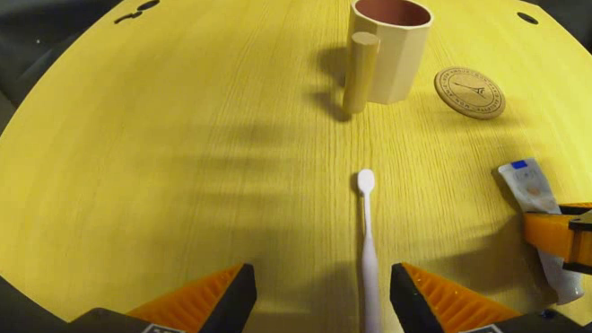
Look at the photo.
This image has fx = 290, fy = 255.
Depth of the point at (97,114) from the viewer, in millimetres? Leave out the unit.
287
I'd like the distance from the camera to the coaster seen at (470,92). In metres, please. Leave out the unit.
0.263
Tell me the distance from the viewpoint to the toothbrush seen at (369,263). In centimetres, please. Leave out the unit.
18.2
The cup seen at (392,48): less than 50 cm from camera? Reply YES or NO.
YES
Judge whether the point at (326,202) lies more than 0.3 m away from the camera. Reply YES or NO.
NO
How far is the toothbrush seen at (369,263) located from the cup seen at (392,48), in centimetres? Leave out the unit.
18.7
